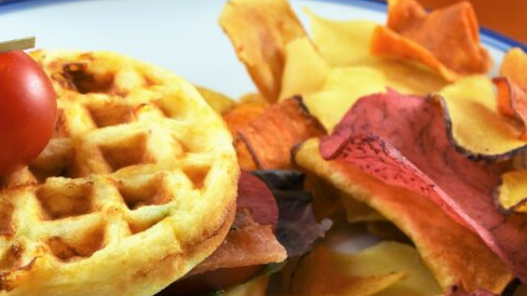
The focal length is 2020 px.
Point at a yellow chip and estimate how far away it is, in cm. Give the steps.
Pixel: (416, 223)
Edges: (300, 146), (504, 285)
Apparent size = √((504 - 300)² + (285 - 146)²) = 247 px
Real size ≈ 6.0 cm
Distance from the camera = focal length × real size / apparent size = 2020 × 6.0 / 247 = 49.1 cm
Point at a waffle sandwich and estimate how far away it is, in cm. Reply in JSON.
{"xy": [37, 238], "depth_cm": 45.5}
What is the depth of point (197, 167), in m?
0.475
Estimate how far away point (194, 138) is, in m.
0.490
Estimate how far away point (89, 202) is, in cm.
47.7
